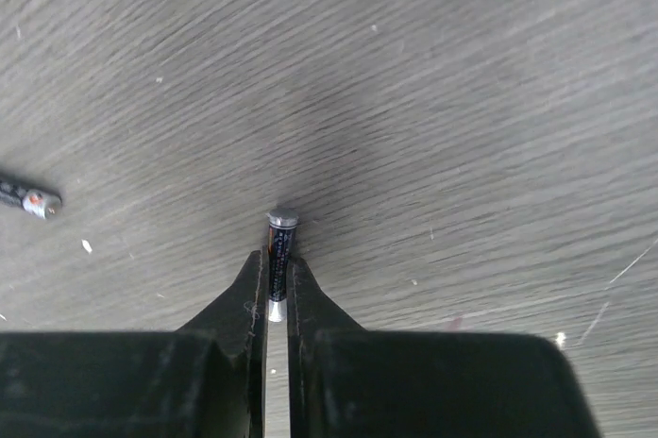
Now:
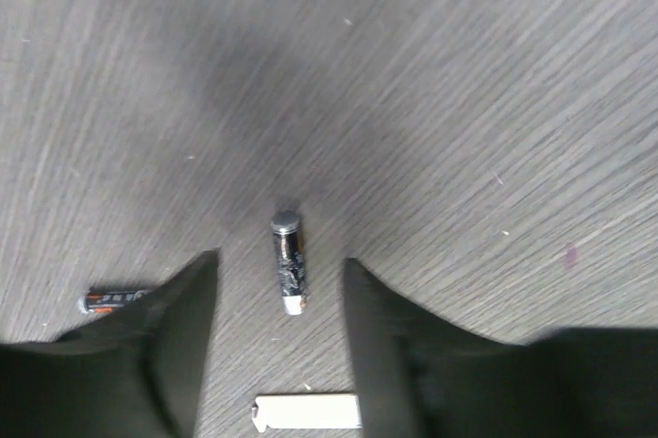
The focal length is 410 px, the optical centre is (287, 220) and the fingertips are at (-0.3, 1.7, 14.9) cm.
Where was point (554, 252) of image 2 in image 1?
[444, 315]
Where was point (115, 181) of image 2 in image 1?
[63, 64]
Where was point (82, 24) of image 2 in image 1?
out of view
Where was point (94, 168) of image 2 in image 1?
[43, 39]
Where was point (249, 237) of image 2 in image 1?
[180, 186]
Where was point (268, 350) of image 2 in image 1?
[147, 304]
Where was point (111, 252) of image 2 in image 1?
[21, 136]
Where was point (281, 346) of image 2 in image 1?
[162, 305]
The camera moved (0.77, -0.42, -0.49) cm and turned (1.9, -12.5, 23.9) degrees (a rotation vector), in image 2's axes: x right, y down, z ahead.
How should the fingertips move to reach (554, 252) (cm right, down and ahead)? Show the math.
Match in image 1: (444, 315)
Lens distortion: small
Corrected for the turn = (444, 315) rotated by (-1.9, 12.5, -23.9) degrees = (590, 240)
Shift in x = 590 - 554 = 36 px
Pixels from centre = 590 - 287 = 303 px
Depth = (focal length * move right - pixels from centre * move ahead) / shift = (410 * 0.77 - 303 * (-0.49)) / 36 = (315.7 - (-148.47)) / 36 = 464.17 / 36 = 12.9 cm
Right of the camera = (x - centre x) * depth / focal length = (554 - 287) * 12.9 / 410 = 8.4 cm
Down from the camera = (y - centre y) * depth / focal length = (252 - 220) * 12.9 / 410 = 1.0 cm
From the fingertips = (right, down, depth) - fingertips = (8.4, 1.0, 12.9) - (-0.3, 1.7, 14.9) = (8.7, -0.7, -2.0) cm
Is that point where the fingertips would close? no
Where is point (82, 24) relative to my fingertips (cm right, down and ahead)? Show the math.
Match in image 1: out of view, so can't triangulate
Estimated depth ~ 13.3 cm
Right of the camera ~ -6.7 cm
Down from the camera ~ -6.5 cm
From the fingertips = (right, down, depth) - fingertips = (-6.7, -6.5, 13.3) - (-0.3, 1.7, 14.9) = (-6.4, -8.2, -1.6) cm
Is that point where the fingertips would close? no
